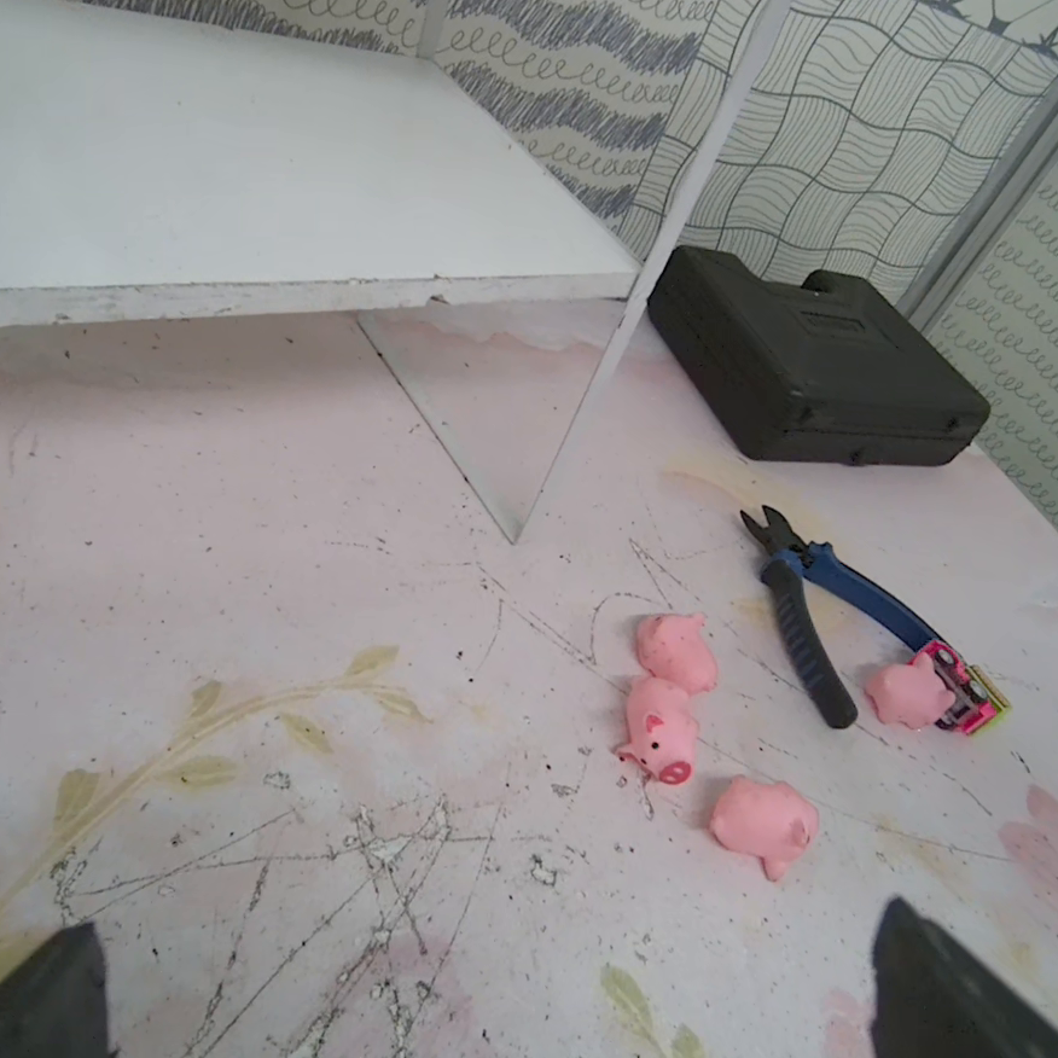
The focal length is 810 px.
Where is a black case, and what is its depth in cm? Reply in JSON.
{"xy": [820, 383], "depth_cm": 58.0}
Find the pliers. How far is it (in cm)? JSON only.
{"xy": [796, 558], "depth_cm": 50.0}
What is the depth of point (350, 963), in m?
0.283
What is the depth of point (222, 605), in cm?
36.5
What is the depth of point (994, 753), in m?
0.471
